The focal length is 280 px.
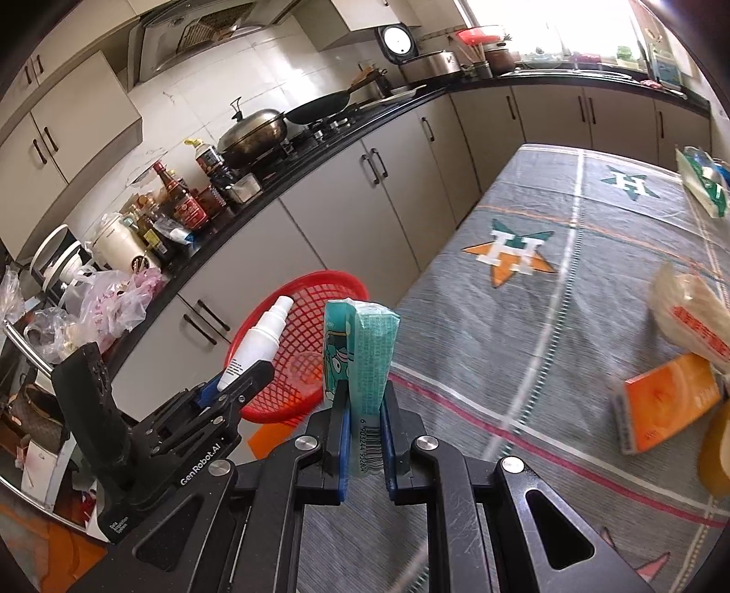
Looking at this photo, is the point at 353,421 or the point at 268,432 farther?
the point at 268,432

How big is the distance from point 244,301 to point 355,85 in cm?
99.3

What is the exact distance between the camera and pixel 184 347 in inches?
26.20

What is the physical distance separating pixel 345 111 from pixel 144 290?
3.626 ft

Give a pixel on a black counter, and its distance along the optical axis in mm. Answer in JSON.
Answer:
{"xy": [311, 159], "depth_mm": 765}

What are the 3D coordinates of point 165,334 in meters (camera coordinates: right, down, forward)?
(-0.521, 0.052, 0.618)

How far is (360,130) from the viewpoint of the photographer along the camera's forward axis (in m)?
0.844

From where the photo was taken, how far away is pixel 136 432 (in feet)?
0.506

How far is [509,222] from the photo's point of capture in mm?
283

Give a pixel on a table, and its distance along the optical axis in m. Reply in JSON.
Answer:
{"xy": [525, 319], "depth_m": 0.202}

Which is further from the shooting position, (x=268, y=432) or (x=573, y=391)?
(x=268, y=432)

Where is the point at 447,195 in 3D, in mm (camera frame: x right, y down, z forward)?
(446, -609, 1289)

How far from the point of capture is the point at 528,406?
159mm

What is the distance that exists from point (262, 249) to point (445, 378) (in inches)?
27.40

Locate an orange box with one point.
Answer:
[666,402]

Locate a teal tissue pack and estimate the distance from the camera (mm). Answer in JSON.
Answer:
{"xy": [365, 356], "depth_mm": 95}

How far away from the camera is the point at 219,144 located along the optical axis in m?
0.812

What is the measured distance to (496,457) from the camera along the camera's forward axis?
0.147 metres

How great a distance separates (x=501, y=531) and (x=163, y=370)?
2.734ft

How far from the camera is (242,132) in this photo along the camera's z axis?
2.560 feet
